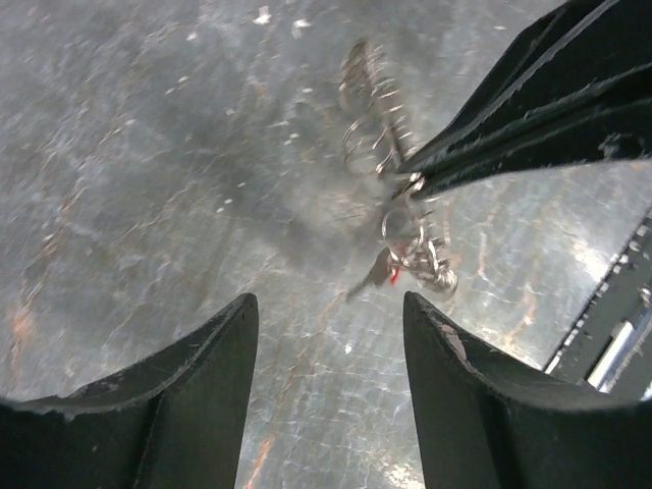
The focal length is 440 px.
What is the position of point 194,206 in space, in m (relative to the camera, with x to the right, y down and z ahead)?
(-0.081, -0.023, 0.272)

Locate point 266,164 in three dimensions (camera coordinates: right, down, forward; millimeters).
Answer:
(-38, -51, 284)

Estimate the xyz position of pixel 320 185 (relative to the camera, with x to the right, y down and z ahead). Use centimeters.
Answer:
(-0.4, -3.9, 29.7)

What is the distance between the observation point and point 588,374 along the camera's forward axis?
0.389 meters

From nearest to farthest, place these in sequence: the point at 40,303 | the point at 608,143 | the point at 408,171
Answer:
1. the point at 608,143
2. the point at 408,171
3. the point at 40,303

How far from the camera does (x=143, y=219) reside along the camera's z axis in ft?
0.865

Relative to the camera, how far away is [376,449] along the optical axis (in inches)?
12.84

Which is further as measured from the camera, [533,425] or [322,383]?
[322,383]

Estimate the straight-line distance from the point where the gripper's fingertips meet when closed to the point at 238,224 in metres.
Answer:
0.147

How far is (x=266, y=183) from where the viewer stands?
28.5cm

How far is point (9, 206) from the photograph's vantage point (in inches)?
9.51

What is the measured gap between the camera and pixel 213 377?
3.77 inches

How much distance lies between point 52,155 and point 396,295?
0.234 meters

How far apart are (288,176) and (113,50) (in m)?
0.123

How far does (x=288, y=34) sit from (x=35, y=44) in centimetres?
14.3

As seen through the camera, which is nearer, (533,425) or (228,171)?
(533,425)

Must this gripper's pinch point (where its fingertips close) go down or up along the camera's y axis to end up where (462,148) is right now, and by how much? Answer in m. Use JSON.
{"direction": "up", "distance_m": 0.053}

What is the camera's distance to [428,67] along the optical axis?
0.316 meters

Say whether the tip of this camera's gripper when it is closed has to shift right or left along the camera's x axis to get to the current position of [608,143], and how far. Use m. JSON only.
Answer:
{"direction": "right", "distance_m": 0.078}

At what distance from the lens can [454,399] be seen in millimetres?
86

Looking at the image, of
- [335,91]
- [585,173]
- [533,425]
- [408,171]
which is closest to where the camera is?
[533,425]

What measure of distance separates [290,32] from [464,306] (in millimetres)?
234

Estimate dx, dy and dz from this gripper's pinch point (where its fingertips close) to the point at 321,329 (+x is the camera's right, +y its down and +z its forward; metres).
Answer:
(-0.004, 0.040, 0.156)

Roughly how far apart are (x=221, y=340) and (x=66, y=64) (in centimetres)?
22.3

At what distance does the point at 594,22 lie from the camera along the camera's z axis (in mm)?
107

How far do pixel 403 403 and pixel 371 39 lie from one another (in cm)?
26.4

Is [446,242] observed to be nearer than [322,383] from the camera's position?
No
